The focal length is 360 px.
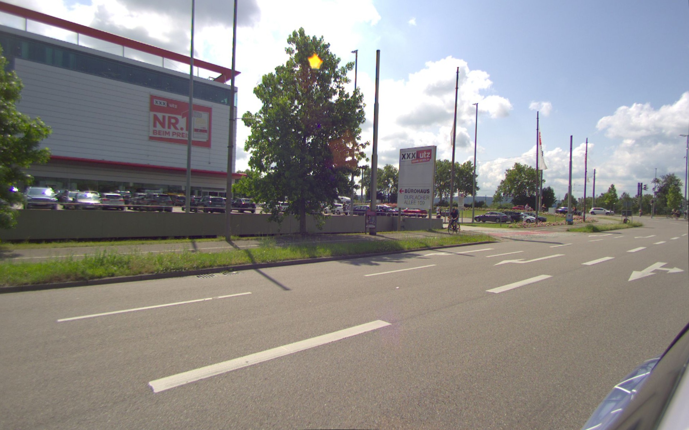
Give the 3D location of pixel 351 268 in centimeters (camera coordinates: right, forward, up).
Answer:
(31, 966, -151)

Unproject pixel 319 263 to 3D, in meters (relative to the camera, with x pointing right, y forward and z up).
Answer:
(-0.62, 10.61, -1.52)

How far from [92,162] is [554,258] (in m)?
64.5

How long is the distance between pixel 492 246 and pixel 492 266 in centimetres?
628

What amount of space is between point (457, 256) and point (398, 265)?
9.86 ft

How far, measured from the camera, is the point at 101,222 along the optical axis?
1732 cm

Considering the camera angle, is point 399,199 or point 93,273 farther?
point 399,199

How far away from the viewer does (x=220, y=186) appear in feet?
246

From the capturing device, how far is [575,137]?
132 feet

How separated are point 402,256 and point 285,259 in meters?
4.31

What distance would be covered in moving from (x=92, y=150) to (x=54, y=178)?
23.0ft

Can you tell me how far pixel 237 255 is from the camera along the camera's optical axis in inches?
397

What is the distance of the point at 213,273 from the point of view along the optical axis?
892 centimetres

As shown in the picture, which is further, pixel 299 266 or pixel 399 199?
pixel 399 199

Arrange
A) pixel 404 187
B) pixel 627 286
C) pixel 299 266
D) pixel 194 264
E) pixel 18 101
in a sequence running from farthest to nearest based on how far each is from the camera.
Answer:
pixel 404 187 > pixel 18 101 > pixel 299 266 > pixel 194 264 > pixel 627 286

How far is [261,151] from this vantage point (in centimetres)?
1763

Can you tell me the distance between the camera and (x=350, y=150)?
16888 mm

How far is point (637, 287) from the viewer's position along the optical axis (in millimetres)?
7215

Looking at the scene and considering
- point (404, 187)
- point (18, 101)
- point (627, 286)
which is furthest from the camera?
point (404, 187)

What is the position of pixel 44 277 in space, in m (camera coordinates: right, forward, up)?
(-5.88, 7.09, -1.28)

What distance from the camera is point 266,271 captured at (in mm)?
9257

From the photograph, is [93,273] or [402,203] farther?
[402,203]

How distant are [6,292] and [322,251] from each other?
25.1ft
